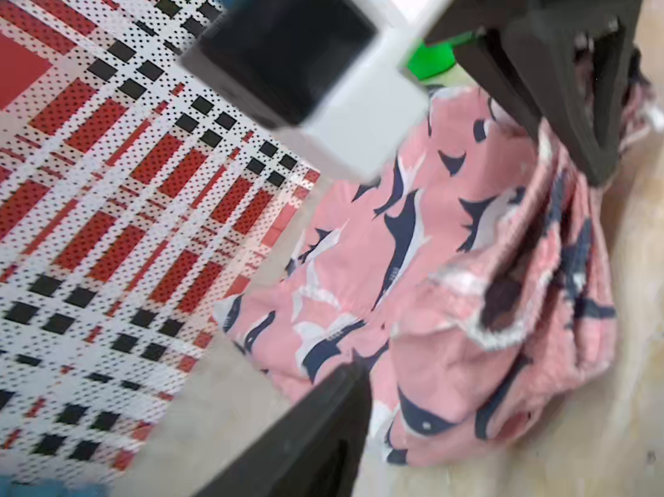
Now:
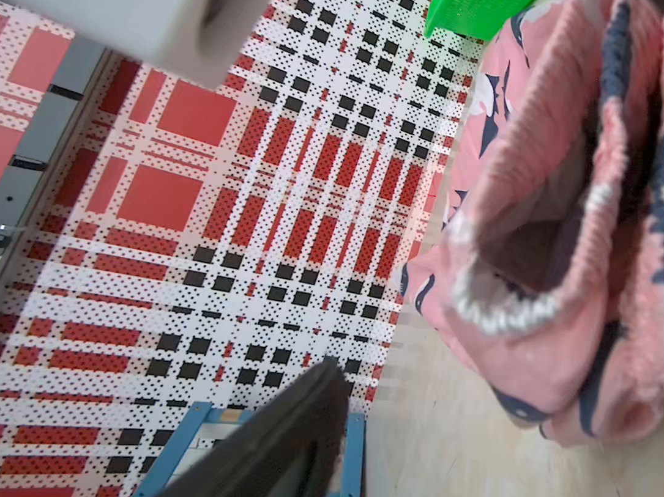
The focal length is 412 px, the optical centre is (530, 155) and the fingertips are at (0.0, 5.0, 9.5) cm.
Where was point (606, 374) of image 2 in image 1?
[512, 388]
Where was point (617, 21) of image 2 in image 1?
[560, 177]
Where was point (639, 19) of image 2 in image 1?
[569, 175]
